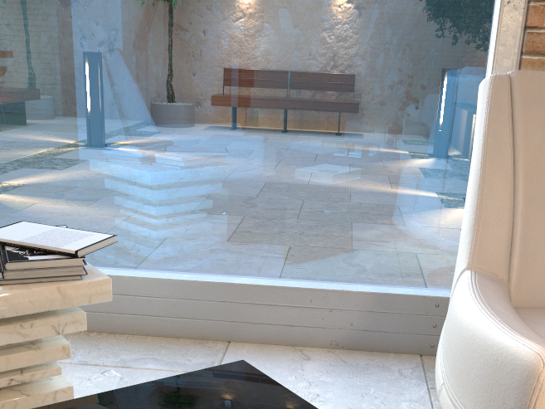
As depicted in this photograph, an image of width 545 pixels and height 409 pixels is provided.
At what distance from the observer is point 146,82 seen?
2.54 meters

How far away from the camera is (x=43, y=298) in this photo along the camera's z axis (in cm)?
158

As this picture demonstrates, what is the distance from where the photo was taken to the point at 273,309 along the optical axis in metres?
2.58

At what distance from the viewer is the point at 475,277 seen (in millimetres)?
1746

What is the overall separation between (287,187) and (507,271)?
3.03ft

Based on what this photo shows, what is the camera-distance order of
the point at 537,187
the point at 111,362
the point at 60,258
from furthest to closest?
the point at 111,362 > the point at 537,187 > the point at 60,258

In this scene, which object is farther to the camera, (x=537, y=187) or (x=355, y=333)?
(x=355, y=333)

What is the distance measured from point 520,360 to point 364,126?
1.36 metres

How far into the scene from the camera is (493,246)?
1849 millimetres

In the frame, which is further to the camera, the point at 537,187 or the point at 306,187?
the point at 306,187

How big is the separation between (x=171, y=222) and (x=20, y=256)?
1026mm

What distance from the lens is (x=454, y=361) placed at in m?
1.52

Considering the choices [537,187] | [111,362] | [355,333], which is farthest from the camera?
[355,333]

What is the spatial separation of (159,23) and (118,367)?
44.8 inches

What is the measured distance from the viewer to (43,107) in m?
2.59

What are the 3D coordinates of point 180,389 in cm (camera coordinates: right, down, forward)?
(-19, 38, 145)

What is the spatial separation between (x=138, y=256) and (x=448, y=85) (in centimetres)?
123

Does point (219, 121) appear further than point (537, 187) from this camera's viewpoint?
Yes

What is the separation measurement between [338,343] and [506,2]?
1.24m

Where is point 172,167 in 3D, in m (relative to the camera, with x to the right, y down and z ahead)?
(-0.35, -0.13, 2.58)

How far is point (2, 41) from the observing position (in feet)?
8.41

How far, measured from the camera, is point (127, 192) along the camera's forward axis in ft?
8.58

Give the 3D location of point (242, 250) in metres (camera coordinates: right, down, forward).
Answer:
(-0.11, 0.17, 2.61)
